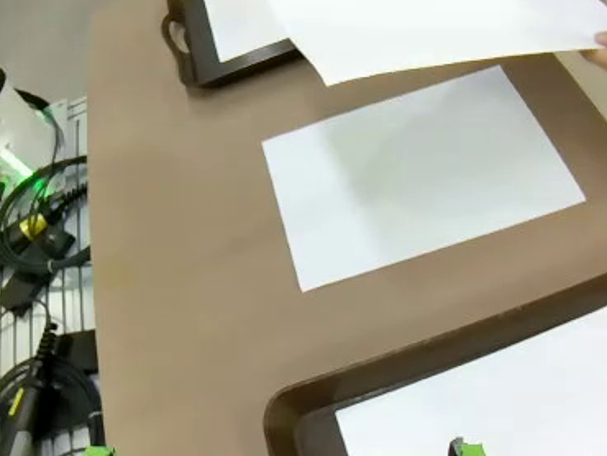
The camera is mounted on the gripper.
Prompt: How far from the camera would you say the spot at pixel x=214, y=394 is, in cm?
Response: 52.8cm

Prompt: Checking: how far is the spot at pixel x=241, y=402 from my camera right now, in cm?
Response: 51.7cm

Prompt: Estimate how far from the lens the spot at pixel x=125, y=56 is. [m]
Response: 0.864m

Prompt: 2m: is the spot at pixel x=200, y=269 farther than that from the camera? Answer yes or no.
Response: no

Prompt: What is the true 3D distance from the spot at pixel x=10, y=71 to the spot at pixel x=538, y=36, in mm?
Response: 2952mm

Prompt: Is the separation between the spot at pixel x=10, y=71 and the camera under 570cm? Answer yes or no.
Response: yes

